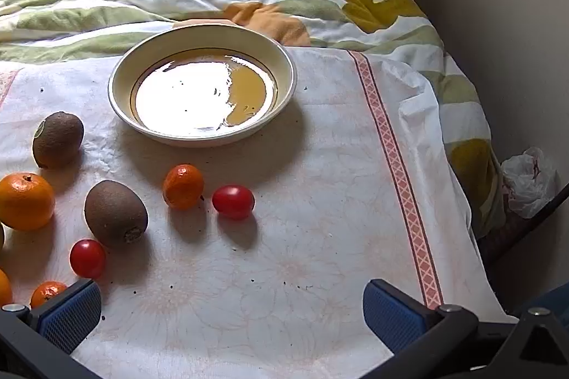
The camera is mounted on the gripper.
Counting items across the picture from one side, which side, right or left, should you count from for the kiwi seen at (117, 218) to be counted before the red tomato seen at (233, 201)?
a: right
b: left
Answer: b
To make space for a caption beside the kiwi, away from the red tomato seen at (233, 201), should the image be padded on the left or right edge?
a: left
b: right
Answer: a
